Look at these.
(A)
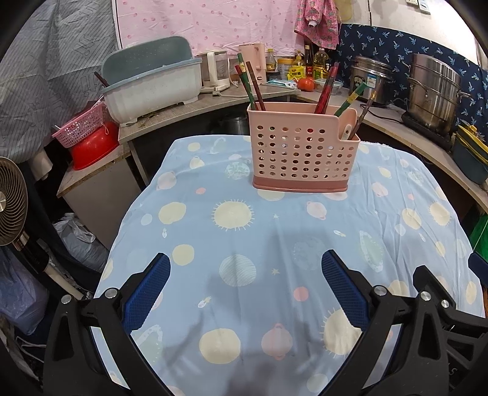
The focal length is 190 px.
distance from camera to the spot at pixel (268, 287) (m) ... 0.214
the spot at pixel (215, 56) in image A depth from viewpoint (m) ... 0.690
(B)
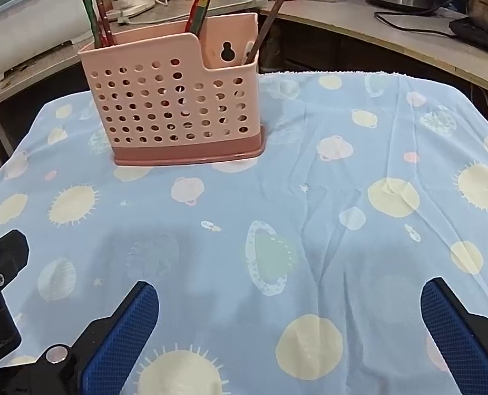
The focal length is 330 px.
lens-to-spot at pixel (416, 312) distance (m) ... 0.206
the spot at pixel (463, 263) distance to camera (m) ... 0.224
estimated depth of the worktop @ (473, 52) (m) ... 0.543
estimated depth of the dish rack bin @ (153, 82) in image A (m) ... 0.520
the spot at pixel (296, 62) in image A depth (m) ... 0.892
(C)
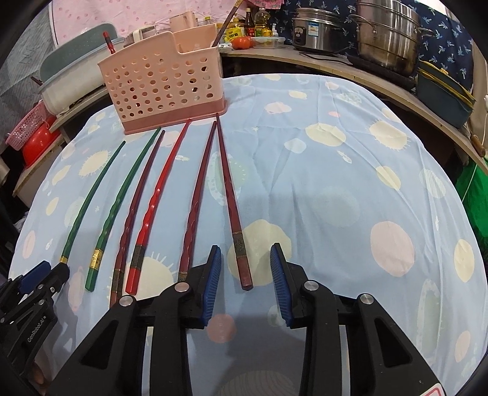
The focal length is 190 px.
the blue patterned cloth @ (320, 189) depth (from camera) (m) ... 0.156
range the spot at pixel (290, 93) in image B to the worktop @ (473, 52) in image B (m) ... 0.483
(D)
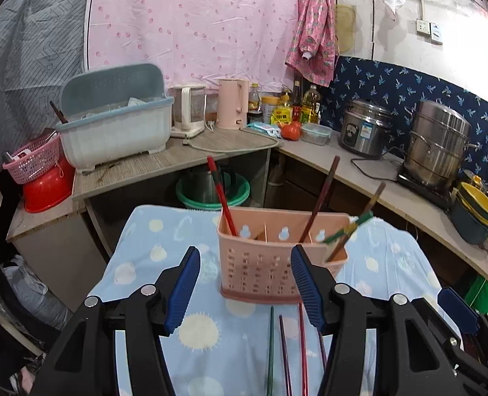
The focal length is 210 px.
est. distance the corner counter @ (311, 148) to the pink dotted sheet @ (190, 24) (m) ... 0.812
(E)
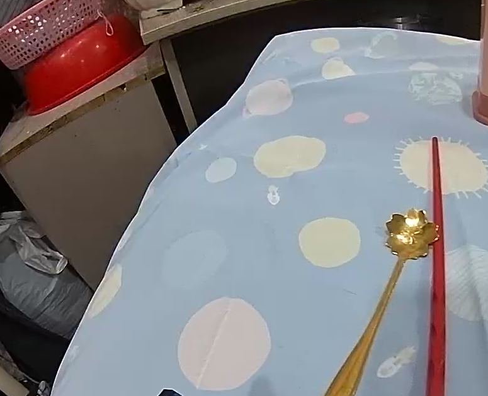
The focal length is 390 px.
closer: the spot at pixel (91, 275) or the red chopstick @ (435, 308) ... red chopstick @ (435, 308)
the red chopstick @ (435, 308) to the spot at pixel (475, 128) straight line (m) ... 0.177
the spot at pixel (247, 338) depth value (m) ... 0.175
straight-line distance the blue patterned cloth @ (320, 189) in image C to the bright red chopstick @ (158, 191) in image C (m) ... 0.149
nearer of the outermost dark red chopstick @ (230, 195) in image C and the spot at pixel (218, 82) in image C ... outermost dark red chopstick @ (230, 195) in image C
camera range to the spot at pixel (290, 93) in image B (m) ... 0.443
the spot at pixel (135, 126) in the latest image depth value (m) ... 0.667
